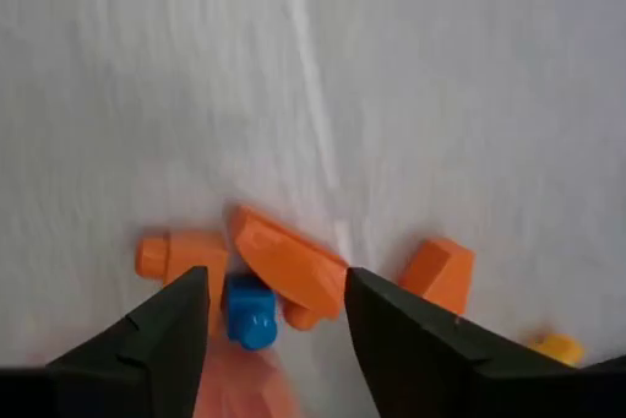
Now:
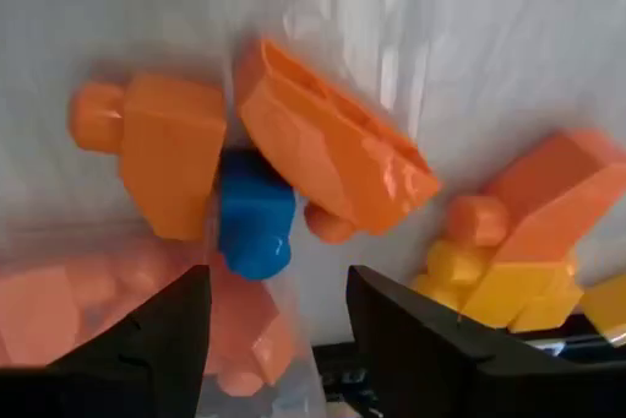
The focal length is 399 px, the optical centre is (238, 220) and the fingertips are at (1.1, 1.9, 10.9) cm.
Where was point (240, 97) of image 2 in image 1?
[234, 237]
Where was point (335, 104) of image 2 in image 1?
[290, 237]
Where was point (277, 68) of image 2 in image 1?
[254, 218]
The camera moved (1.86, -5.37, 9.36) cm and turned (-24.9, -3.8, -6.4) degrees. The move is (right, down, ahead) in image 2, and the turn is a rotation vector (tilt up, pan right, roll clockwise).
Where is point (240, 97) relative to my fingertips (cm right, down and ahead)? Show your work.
Same point in image 1: (234, 237)
Lens distortion: small
Without the rotation = (234, 237) rotated by (24.9, 3.8, 6.4) degrees = (270, 56)
Parallax in y = 56 - 97 = -41 px
Pixels from centre = 56 - 220 = -164 px
Depth = (focal length * move down - pixels from centre * move ahead) / parallax = (399 * (-5.37) - (-164) * 9.36) / (-41) = (-2142.63 - (-1535.04)) / (-41) = -607.59 / (-41) = 14.8 cm
Right of the camera = (x - centre x) * depth / focal length = (240 - 238) * 14.8 / 399 = 0.1 cm
Down from the camera = (y - centre y) * depth / focal length = (97 - 220) * 14.8 / 399 = -4.6 cm
Offset = (right, down, depth) - fingertips = (0.1, -4.6, 14.8) - (1.1, 1.9, 10.9) = (-1.0, -6.5, 3.9) cm
Between the fingers? no
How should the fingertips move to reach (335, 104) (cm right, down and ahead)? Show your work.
Same point in image 1: (290, 237)
Lens distortion: small
Without the rotation = (290, 237) rotated by (24.9, 3.8, 6.4) degrees = (331, 63)
Parallax in y = 63 - 104 = -41 px
Pixels from centre = 63 - 220 = -157 px
Depth = (focal length * move down - pixels from centre * move ahead) / parallax = (399 * (-5.37) - (-157) * 9.36) / (-41) = (-2142.63 - (-1469.52)) / (-41) = -673.11 / (-41) = 16.4 cm
Right of the camera = (x - centre x) * depth / focal length = (335 - 238) * 16.4 / 399 = 4.0 cm
Down from the camera = (y - centre y) * depth / focal length = (104 - 220) * 16.4 / 399 = -4.8 cm
Offset = (right, down, depth) - fingertips = (4.0, -4.8, 16.4) - (1.1, 1.9, 10.9) = (2.9, -6.7, 5.5) cm
Between the fingers? no
